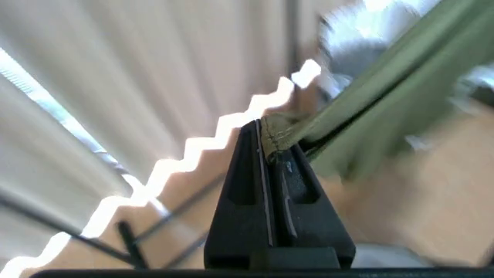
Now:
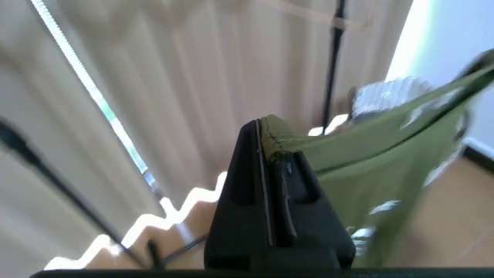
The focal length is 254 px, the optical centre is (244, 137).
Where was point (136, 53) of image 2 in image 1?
out of view
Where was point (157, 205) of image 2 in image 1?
[122, 185]
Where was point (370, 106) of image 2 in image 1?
[342, 38]
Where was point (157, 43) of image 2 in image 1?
out of view
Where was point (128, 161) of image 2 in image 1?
[69, 137]
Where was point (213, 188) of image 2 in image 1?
[181, 157]
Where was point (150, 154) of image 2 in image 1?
[94, 126]
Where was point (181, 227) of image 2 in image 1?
[155, 202]
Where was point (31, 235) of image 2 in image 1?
out of view
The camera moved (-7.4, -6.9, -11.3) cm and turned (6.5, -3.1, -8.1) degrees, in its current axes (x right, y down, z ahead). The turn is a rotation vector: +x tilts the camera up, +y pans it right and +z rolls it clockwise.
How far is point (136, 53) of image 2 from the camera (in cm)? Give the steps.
Match in image 1: out of view, so can't triangulate
Depth ≈ 69.8 cm
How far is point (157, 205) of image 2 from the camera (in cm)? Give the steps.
Match in image 1: (122, 185)
Lens distortion: small
With the camera's turn undone = (122, 185) rotated by (-6.5, 3.1, 8.1) degrees = (128, 197)
Parallax in x = 128 − 157 = -29 px
Pixels from centre = 128 − 244 = -116 px
Depth = (focal length × move right − pixels from centre × move ahead) ÷ parallax = (254 × (-7.4) − (-116) × (-11.3)) ÷ (-29) = (-1879.6 − 1310.8) ÷ (-29) = -3190.4 ÷ (-29) = 110.0 cm
